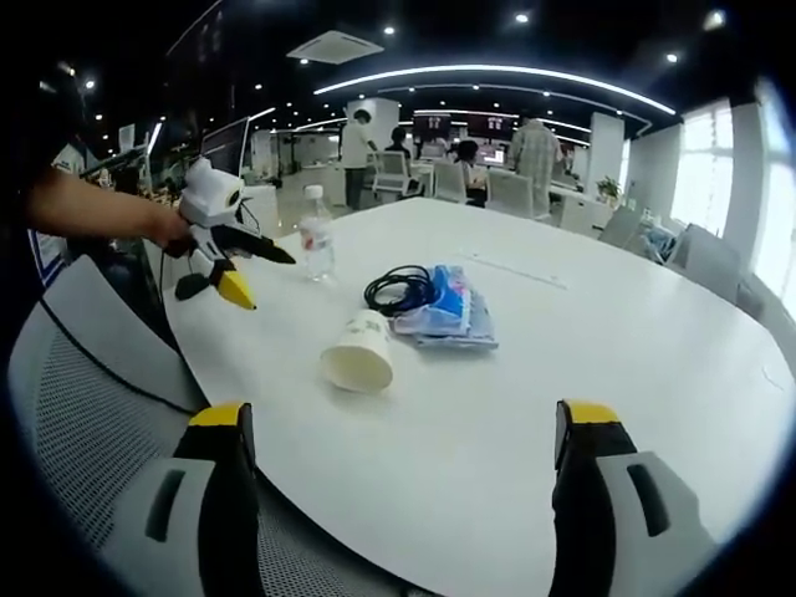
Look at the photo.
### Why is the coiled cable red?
The coiled cable is actually black, not red.

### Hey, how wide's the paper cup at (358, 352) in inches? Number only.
2.8

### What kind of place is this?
It is an open office with desks, chairs and people in the background.

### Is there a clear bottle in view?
Yes, a clear plastic bottle is standing in view.

